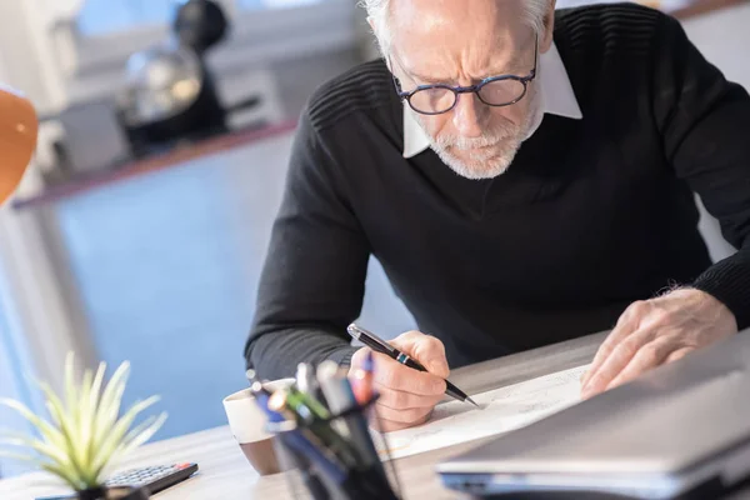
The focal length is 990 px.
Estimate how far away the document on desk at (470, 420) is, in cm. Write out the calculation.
Opposite edges: (388, 441), (580, 389)
True size ≈ 19.4 cm
Size in pixels = √((580 − 388)² + (441 − 389)²) = 199 px
Distance from the camera = focal length × true size / size in pixels = 990 × 19.4 / 199 = 96.5 cm
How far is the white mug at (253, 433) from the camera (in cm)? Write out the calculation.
Opposite edges: (265, 382), (264, 475)
True size ≈ 9.0 cm
Size in pixels = √((265 − 264)² + (475 − 382)²) = 93 px
Distance from the camera = focal length × true size / size in pixels = 990 × 9.0 / 93 = 95.8 cm
